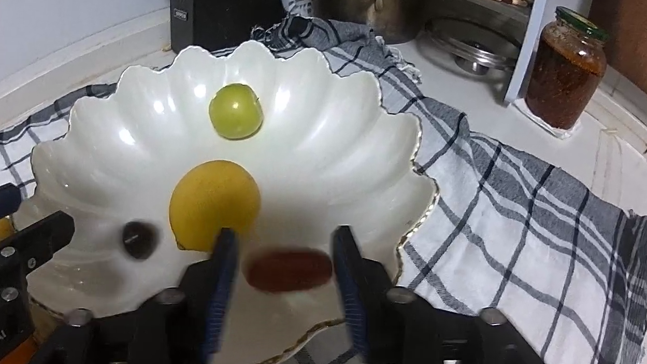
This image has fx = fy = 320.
Is the green round fruit's width bigger than 2.8cm?
Yes
Distance from the green round fruit near <237, 116> to the jar near <557, 102>?
Approximately 38.3cm
